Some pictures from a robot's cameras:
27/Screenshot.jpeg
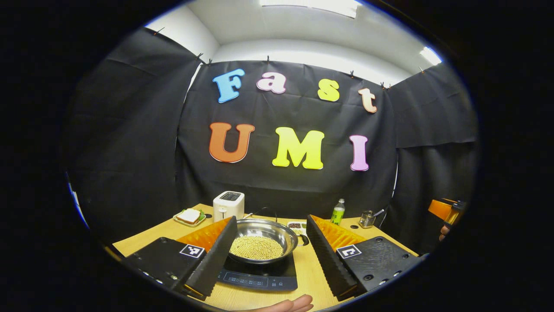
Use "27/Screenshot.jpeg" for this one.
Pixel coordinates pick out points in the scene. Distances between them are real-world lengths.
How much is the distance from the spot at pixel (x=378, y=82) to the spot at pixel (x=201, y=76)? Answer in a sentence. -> The distance separating the spot at pixel (x=378, y=82) and the spot at pixel (x=201, y=76) is roughly 176.9cm.
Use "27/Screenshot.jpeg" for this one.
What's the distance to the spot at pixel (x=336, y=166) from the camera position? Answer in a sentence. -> The distance between the lens and the spot at pixel (x=336, y=166) is 88.2cm.
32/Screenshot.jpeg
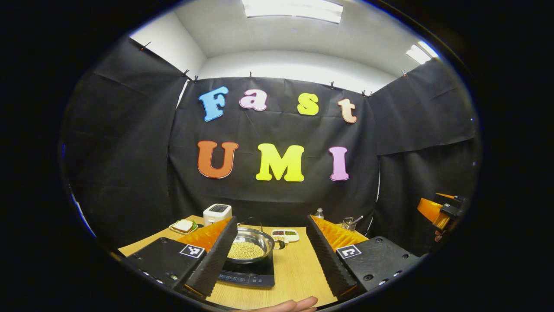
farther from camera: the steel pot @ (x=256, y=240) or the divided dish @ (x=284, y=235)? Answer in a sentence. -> Depth comparison of the steel pot @ (x=256, y=240) and the divided dish @ (x=284, y=235): the farther is the divided dish.
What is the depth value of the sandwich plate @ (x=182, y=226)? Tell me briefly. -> The camera is separated from the sandwich plate @ (x=182, y=226) by 51.5cm.
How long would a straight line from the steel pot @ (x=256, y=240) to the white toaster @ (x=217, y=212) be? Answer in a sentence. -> The distance separating the steel pot @ (x=256, y=240) and the white toaster @ (x=217, y=212) is roughly 25.0cm.
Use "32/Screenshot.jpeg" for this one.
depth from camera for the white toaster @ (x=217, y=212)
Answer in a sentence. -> The estimated depth of the white toaster @ (x=217, y=212) from the camera is 60.3cm.
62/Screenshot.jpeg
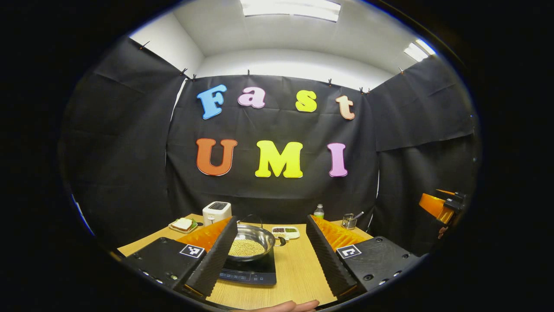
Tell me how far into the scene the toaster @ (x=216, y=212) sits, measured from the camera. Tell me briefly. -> The camera is separated from the toaster @ (x=216, y=212) by 58.2cm.
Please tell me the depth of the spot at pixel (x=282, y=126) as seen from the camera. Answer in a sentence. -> The spot at pixel (x=282, y=126) appears at a camera distance of 102.5cm.
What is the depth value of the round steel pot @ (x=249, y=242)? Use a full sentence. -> The distance between the camera and the round steel pot @ (x=249, y=242) comes out to 47.5cm.
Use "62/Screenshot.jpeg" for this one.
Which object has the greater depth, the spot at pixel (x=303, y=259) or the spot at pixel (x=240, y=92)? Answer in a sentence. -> Of the pair the spot at pixel (x=303, y=259) and the spot at pixel (x=240, y=92), the one farther out is the spot at pixel (x=240, y=92).
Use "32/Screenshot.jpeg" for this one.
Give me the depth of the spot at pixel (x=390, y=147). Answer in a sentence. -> The z-distance from the camera to the spot at pixel (x=390, y=147) is 84.1cm.
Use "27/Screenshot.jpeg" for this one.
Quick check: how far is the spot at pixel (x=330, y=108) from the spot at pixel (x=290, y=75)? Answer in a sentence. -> The straight-line distance between the spot at pixel (x=330, y=108) and the spot at pixel (x=290, y=75) is 44.1cm.
